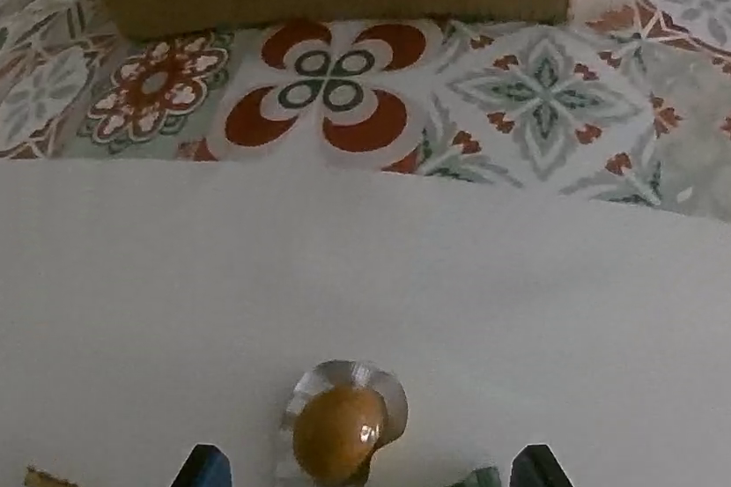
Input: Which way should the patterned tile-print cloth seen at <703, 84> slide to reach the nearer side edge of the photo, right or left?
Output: right
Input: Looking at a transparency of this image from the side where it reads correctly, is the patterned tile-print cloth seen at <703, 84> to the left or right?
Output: right
